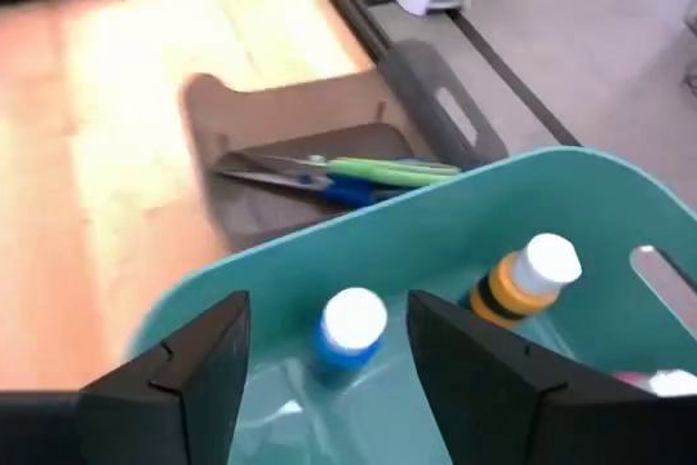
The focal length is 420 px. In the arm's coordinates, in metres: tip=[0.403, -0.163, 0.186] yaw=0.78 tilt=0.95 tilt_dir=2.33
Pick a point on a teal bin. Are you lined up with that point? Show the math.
Teal bin: pixel (424, 240)
Spot straight below the gripper: (298, 424)
Error right in the image ~ 0.070 m
Error up in the image ~ 0.085 m
Image right, in the arm's axes = (cos(yaw), sin(yaw)) = (cos(0.78), sin(0.78)) = (0.711, 0.703)
Image up, in the arm's axes = (-sin(yaw), cos(yaw)) = (-0.703, 0.711)
Move = error right * image right + error up * image up = 0.070 * (0.711, 0.703) + 0.085 * (-0.703, 0.711) = (-0.010, 0.110) m
Target = tip + move = (0.403, -0.163) + (-0.010, 0.110) = (0.393, -0.053) m
Distance to move = sqrt((-0.010)**2 + 0.110**2) = 0.110 m
Lined up (within 0.02 m)? 0.110 >= 0.02, so no
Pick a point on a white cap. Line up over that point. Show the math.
White cap: pixel (547, 265)
Spot straight below the gripper: (298, 424)
Error right in the image ~ 0.118 m
Error up in the image ~ 0.056 m
Image right, in the arm's axes = (cos(yaw), sin(yaw)) = (cos(0.78), sin(0.78)) = (0.711, 0.703)
Image up, in the arm's axes = (-sin(yaw), cos(yaw)) = (-0.703, 0.711)
Move = error right * image right + error up * image up = 0.118 * (0.711, 0.703) + 0.056 * (-0.703, 0.711) = (0.045, 0.123) m
Target = tip + move = (0.403, -0.163) + (0.045, 0.123) = (0.448, -0.040) m
Distance to move = sqrt(0.045**2 + 0.123**2) = 0.131 m
Lined up before moving (within 0.02 m)? 0.131 >= 0.02, so no
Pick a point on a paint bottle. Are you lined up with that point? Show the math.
Paint bottle: pixel (515, 291)
Spot straight below the gripper: (298, 424)
Error right in the image ~ 0.114 m
Error up in the image ~ 0.054 m
Image right, in the arm's axes = (cos(yaw), sin(yaw)) = (cos(0.78), sin(0.78)) = (0.711, 0.703)
Image up, in the arm's axes = (-sin(yaw), cos(yaw)) = (-0.703, 0.711)
Move = error right * image right + error up * image up = 0.114 * (0.711, 0.703) + 0.054 * (-0.703, 0.711) = (0.043, 0.119) m
Target = tip + move = (0.403, -0.163) + (0.043, 0.119) = (0.446, -0.044) m
Distance to move = sqrt(0.043**2 + 0.119**2) = 0.127 m
Lined up (within 0.02 m)? 0.127 >= 0.02, so no
